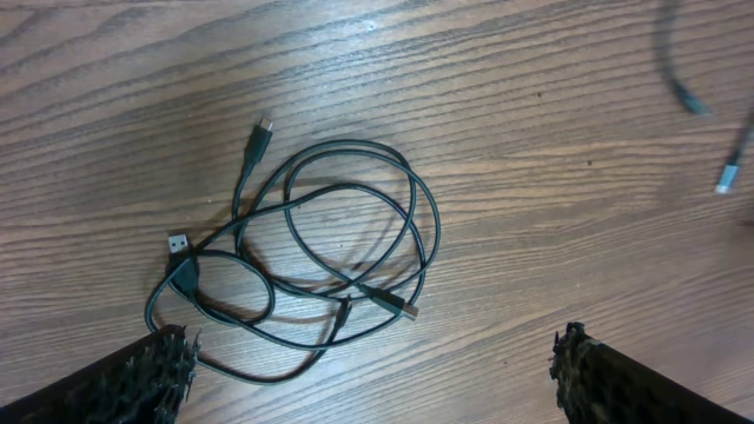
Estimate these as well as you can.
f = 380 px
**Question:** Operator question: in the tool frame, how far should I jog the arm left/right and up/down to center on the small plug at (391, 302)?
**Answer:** right: 1.1 centimetres; down: 12.0 centimetres

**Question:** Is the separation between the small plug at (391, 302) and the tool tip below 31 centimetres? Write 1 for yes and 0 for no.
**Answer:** 1

